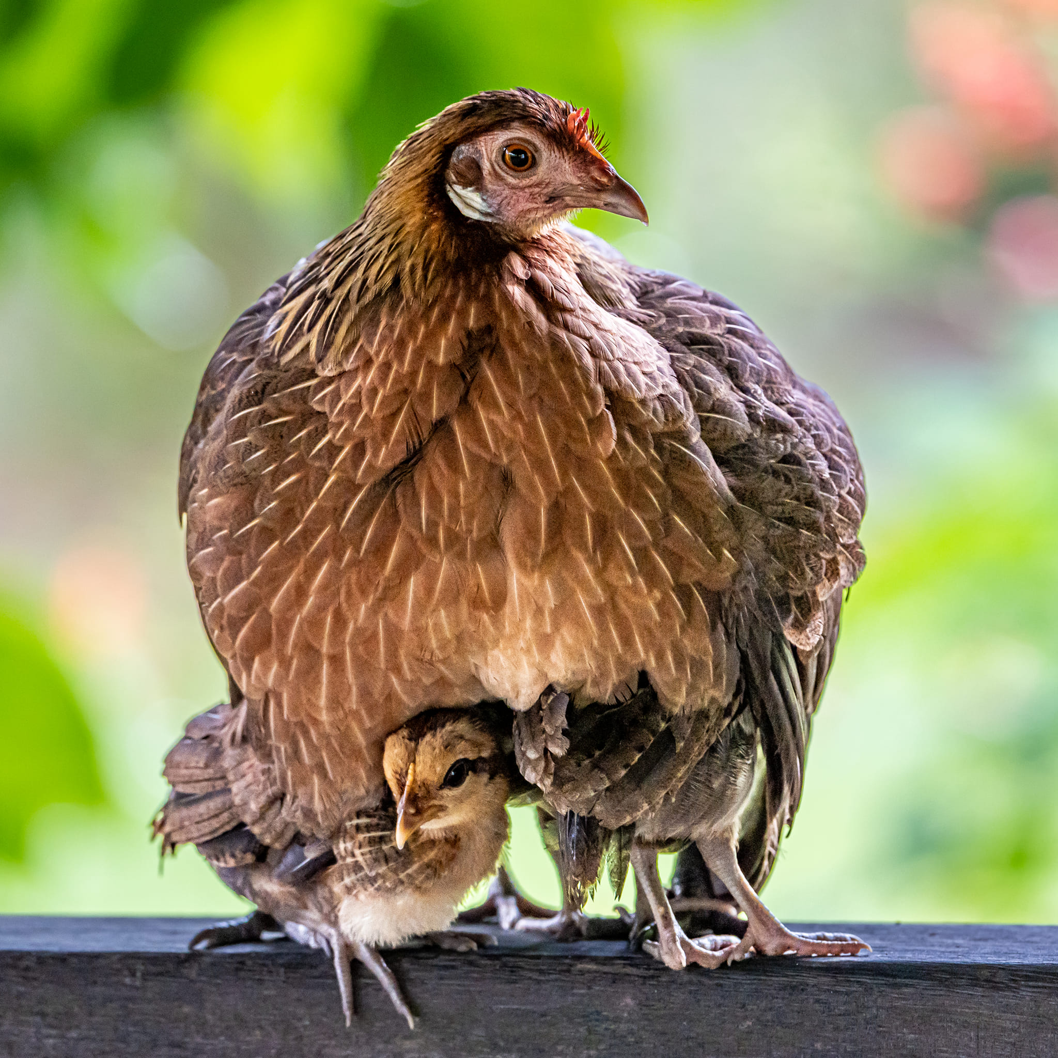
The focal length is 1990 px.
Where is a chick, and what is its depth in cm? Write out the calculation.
Location: (364, 853)
Edge pixels: (164, 850), (507, 834)
Apparent span = sqrt((507 - 164)^2 + (850 - 834)^2) = 343 px
True span: about 11.0 cm
Depth = focal length * true span / apparent span = 1990 * 11.0 / 343 = 63.8 cm
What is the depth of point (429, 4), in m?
0.70
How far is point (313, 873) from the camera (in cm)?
64.9
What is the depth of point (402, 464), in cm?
59.2
